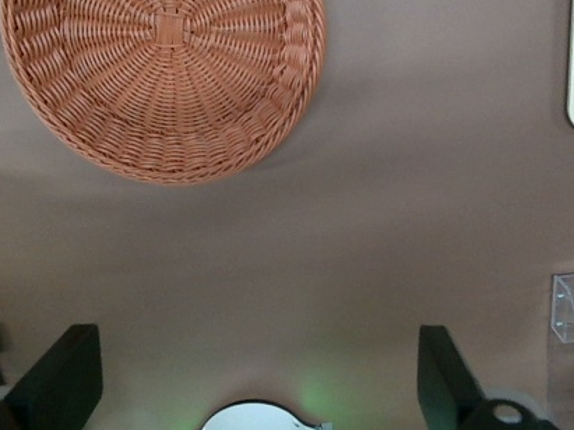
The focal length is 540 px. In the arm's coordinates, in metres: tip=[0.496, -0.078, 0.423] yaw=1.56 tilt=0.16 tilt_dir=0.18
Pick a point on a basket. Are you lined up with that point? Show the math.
Basket: at (162, 17)
Where the gripper would land: (277, 89)
Offset right in the picture: about -0.109 m
Offset up in the picture: about 0.070 m
Picture right, in the arm's axes = (cos(yaw), sin(yaw)) = (cos(1.56), sin(1.56)) = (0.011, 1.000)
Picture up, in the arm's axes = (-sin(yaw), cos(yaw)) = (-1.000, 0.011)
Move = offset right * picture right + offset up * picture up = -0.109 * (0.011, 1.000) + 0.070 * (-1.000, 0.011) = (-0.071, -0.108) m
Goal = tip + move = (0.496, -0.078) + (-0.071, -0.108) = (0.425, -0.186) m
Length of the move = sqrt((-0.071)^2 + (-0.108)^2) = 0.129 m
Lined up (within 0.02 m)? 0.129 >= 0.02, so no
